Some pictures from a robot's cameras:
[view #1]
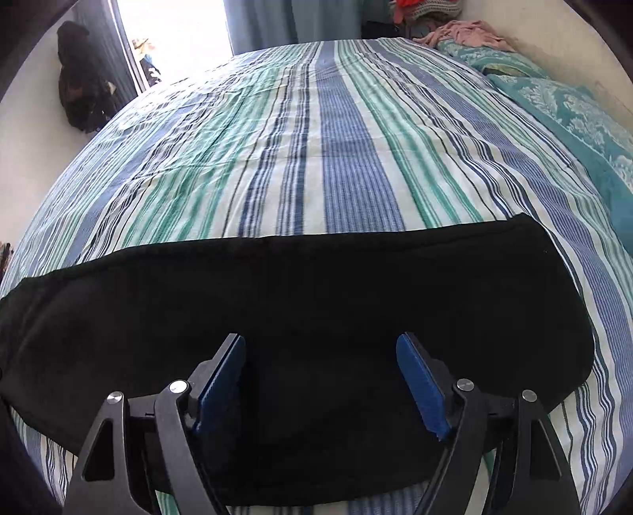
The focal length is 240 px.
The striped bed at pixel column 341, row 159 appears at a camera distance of 19.5 cm.
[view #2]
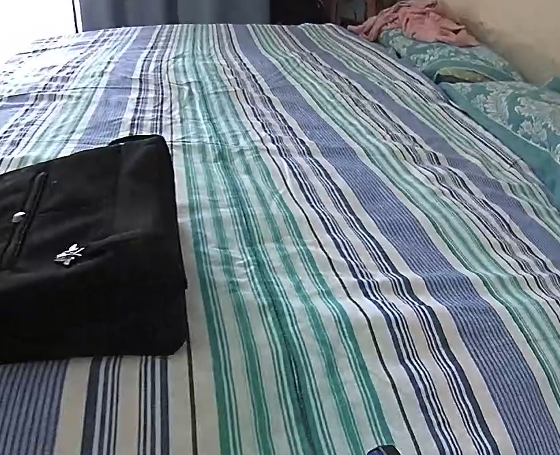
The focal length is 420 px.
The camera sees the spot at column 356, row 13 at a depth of 207.9 cm.
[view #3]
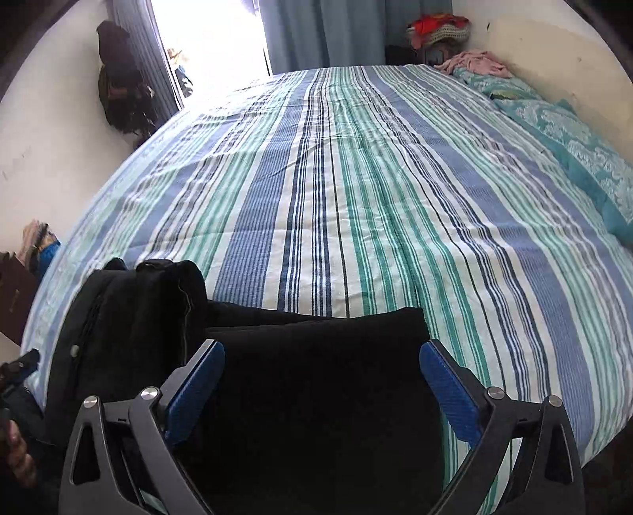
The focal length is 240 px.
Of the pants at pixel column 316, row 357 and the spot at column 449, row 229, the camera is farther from the spot at column 449, row 229.
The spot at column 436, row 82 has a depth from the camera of 76.4 cm.
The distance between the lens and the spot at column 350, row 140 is 44.0 cm.
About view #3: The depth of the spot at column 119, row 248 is 33.5 cm.
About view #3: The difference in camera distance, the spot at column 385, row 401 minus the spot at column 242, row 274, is -10.3 cm.
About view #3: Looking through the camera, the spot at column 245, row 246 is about 29.0 cm away.
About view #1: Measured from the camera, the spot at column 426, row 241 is 13.6 cm away.
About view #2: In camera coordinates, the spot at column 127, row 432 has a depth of 18.5 cm.
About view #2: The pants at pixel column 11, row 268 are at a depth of 21.7 cm.
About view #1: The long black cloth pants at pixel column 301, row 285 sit 13.0 cm from the camera.
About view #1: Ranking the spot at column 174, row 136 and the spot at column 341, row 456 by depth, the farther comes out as the spot at column 174, row 136.
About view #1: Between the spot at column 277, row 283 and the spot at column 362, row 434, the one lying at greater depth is the spot at column 277, row 283.
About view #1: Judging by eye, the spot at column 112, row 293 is 13.7 cm from the camera.
